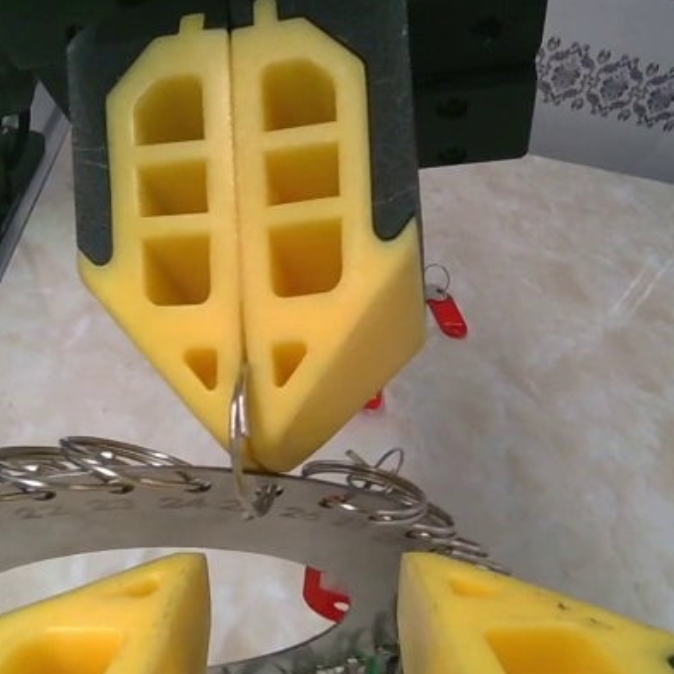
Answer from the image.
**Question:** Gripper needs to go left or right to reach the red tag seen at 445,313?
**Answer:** Right.

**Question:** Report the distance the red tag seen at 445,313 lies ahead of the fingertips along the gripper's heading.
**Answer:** 0.392 meters more.

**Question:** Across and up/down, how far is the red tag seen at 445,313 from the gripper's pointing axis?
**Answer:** Move the gripper 0.108 meters to the right and 0.133 meters down.

